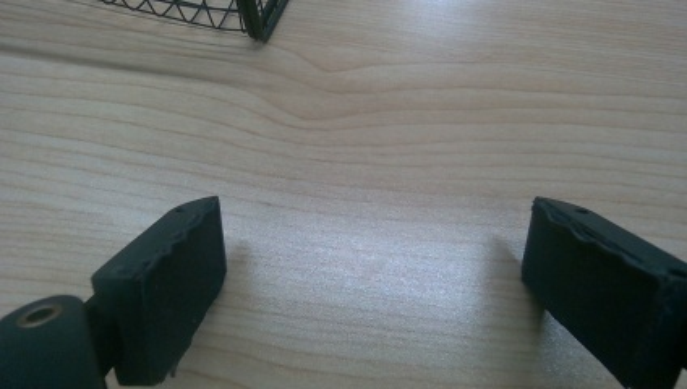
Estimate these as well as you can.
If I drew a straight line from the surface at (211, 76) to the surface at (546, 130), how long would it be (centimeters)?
12.7cm or so.
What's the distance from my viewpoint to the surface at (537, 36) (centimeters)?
Roughly 14.7cm from the viewpoint.
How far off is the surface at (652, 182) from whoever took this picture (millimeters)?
It's roughly 116mm from the lens.
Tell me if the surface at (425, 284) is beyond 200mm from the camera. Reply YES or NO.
NO
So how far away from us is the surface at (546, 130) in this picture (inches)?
Roughly 4.9in from the viewpoint.
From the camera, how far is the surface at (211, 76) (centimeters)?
Somewhere near 13.7cm.
